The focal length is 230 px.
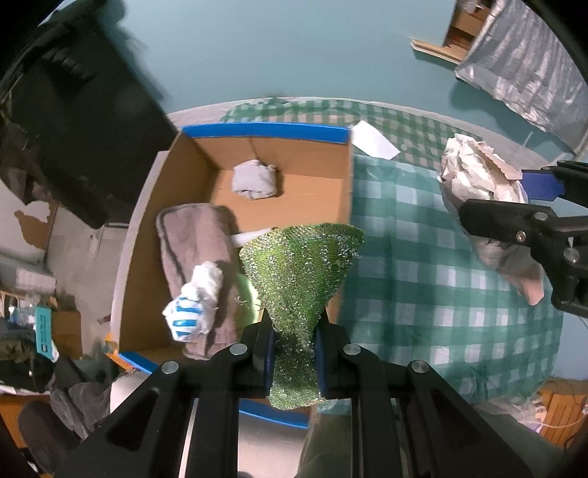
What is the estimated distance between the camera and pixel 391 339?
263 millimetres

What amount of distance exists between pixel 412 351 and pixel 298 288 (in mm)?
260

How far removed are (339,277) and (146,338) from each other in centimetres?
27.0

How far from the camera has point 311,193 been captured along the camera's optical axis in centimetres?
32.4

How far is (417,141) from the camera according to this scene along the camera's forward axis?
2.289 feet

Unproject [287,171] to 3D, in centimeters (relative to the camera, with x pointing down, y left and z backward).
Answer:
(-11.5, 0.8, -32.8)

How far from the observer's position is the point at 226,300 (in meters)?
0.247

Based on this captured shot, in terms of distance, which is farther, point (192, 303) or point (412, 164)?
point (412, 164)

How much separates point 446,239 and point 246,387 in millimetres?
341

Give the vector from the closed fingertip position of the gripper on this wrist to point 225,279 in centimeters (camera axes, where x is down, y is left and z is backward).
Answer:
(0.3, 7.9, -12.6)

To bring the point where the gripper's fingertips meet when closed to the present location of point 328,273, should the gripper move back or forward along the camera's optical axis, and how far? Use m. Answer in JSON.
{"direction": "back", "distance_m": 0.031}

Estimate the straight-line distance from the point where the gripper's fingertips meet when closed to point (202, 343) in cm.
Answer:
15.3

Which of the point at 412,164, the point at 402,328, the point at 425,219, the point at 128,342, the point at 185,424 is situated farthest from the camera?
the point at 412,164

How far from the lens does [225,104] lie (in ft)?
2.563

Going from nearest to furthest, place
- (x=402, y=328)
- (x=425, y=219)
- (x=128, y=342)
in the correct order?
(x=128, y=342), (x=402, y=328), (x=425, y=219)

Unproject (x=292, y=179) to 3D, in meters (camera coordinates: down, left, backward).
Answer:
(-0.104, 0.000, -0.333)

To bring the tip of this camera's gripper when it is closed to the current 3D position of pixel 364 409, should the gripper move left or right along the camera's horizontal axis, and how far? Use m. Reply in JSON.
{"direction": "right", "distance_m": 0.020}

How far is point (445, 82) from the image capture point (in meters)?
0.502

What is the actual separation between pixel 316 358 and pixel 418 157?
2.767 feet

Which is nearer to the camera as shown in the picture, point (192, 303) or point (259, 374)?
point (259, 374)

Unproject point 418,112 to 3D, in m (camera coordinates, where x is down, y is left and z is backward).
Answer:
(-0.546, -0.506, -0.687)

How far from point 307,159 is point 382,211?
0.130 metres

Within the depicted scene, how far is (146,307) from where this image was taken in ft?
0.770

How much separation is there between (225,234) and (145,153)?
2.612ft

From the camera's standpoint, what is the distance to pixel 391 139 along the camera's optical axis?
70.3 cm

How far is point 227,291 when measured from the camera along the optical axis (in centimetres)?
25.1

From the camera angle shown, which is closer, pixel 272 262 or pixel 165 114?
pixel 272 262
